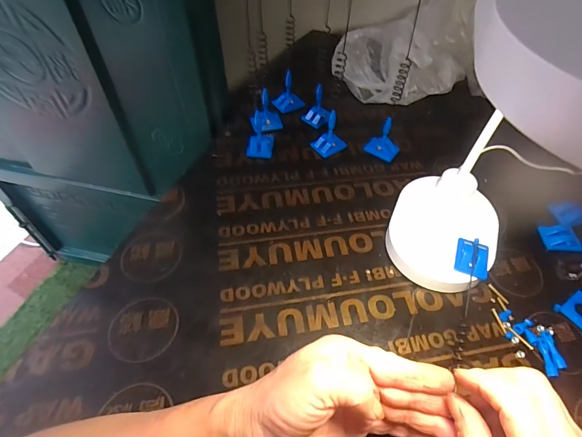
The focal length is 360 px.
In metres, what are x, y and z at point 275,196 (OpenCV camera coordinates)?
(-0.019, -0.028, 0.463)

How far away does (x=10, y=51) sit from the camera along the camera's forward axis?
712 mm

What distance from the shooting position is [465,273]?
0.360 m

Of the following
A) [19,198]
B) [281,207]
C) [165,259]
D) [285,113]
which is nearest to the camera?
[165,259]

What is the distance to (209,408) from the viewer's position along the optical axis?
24.2 centimetres

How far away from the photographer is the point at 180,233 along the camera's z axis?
0.426 meters

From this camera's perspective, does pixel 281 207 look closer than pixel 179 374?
No

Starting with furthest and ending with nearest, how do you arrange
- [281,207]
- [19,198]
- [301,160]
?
[19,198] > [301,160] > [281,207]

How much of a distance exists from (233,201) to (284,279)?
127mm

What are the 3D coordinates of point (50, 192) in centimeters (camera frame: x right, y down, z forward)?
(-68.5, -7.5, 109.2)

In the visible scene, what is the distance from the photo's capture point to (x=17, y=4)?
62.7 cm

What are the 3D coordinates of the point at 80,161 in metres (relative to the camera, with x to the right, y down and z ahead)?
(-0.526, -0.144, 0.953)

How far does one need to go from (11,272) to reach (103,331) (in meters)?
1.278

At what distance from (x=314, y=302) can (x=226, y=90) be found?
1.628 feet

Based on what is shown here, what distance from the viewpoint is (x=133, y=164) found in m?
0.868

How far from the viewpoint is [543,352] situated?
0.329 m

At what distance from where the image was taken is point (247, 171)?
490 mm

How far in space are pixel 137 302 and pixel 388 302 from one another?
0.255 meters

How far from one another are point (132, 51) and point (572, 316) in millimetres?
785

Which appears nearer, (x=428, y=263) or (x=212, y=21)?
(x=428, y=263)

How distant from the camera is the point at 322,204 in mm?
456

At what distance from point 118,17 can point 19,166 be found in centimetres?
57.4
